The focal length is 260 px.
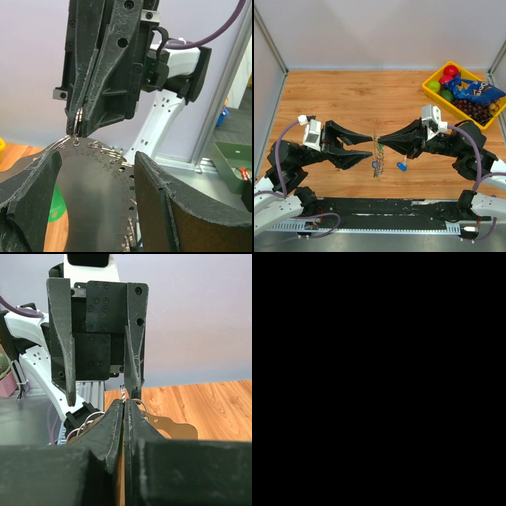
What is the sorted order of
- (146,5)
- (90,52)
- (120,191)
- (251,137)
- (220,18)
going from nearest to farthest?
(120,191), (90,52), (146,5), (220,18), (251,137)

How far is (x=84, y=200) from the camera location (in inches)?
6.57

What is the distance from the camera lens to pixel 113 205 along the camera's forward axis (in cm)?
16.6

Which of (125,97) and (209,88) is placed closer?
(125,97)

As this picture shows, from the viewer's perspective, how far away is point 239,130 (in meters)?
3.441

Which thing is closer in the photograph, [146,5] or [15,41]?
[146,5]

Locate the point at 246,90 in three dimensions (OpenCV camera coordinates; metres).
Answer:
(2.216, -0.659, 5.135)

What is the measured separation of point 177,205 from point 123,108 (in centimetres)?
15.7

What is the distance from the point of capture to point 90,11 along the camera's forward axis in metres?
0.202

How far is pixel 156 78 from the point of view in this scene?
14.15 inches

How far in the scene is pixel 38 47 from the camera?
753 mm

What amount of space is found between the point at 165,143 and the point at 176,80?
370 millimetres

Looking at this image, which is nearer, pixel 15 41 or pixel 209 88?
pixel 15 41

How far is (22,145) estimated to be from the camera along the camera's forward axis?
0.820m

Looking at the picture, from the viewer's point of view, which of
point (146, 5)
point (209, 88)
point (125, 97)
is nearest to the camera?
point (125, 97)

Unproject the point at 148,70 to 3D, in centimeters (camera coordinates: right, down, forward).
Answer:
(2.8, -7.2, 34.8)

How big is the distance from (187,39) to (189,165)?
0.412m

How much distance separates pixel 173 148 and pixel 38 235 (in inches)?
32.85

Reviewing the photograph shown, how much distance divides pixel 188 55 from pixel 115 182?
39.2 cm

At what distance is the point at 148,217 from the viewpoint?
4.29 inches

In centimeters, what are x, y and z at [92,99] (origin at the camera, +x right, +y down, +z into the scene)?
(-2.3, -1.8, 17.5)

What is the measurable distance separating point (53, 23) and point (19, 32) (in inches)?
4.18

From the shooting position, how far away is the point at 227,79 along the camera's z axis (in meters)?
0.792
